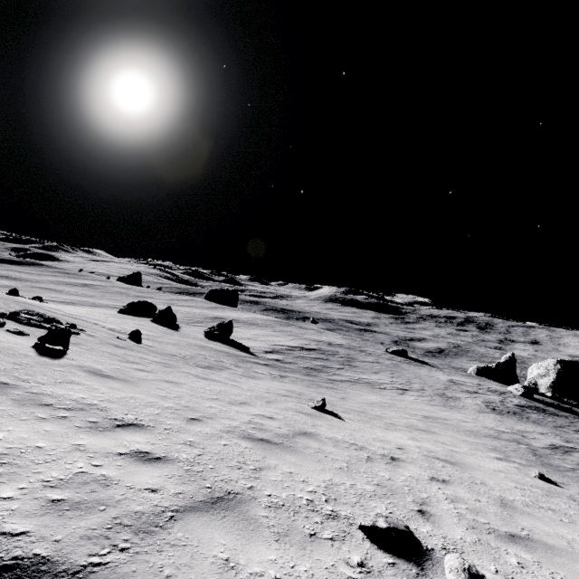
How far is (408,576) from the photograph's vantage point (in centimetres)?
271

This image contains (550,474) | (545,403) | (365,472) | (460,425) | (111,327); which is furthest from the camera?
(545,403)

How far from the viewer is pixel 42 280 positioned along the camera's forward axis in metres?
77.4

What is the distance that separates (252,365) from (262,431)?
41.8 feet

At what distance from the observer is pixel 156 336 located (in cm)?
2023

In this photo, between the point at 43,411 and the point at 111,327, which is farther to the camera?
the point at 111,327

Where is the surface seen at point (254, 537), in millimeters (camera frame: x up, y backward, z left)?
(-2263, -2639, 317)

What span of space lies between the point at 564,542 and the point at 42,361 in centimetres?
1013

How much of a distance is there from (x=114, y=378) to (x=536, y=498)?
10.1 m

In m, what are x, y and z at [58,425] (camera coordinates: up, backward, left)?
(-1.75, -3.71, 2.96)

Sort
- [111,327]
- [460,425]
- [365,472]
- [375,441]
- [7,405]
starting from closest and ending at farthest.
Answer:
1. [7,405]
2. [365,472]
3. [375,441]
4. [460,425]
5. [111,327]

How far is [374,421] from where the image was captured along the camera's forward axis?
11820mm

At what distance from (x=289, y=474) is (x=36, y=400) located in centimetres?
394

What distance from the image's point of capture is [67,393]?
16.4 feet

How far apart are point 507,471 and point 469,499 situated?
15.4 feet

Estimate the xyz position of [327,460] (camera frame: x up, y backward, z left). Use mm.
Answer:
(-3279, -5566, -722)

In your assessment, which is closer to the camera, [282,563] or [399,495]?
[282,563]

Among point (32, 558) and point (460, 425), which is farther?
point (460, 425)

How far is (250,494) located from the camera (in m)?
3.40

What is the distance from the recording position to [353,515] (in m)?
3.64

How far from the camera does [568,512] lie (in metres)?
6.16

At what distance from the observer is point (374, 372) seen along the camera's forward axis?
27.1 metres

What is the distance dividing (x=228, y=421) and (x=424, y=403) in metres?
17.2
